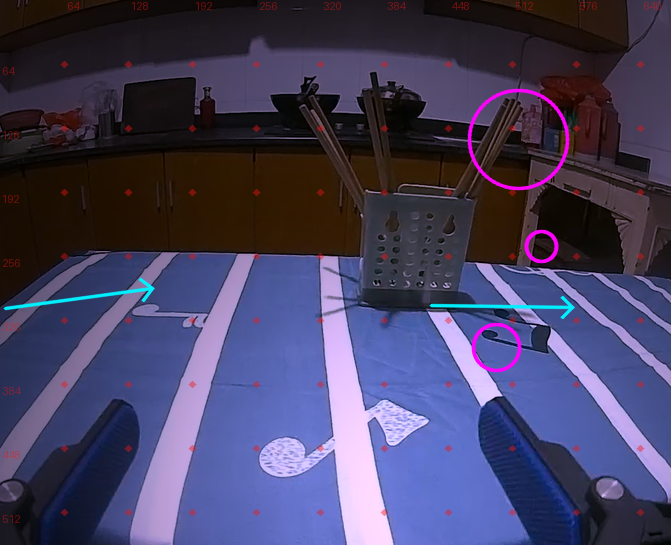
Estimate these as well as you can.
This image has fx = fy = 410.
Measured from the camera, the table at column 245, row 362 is 37.4 centimeters away.
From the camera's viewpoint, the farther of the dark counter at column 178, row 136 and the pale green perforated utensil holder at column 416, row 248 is the dark counter.
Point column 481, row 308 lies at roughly 51.6 centimeters from the camera.
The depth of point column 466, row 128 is 207.4 centimeters.
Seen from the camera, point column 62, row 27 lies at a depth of 157.4 centimeters.
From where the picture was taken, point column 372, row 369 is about 37.8 centimeters away.
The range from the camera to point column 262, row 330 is 43.4 centimeters.
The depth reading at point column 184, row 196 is 159.7 centimeters.
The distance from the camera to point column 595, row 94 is 176.2 centimeters.
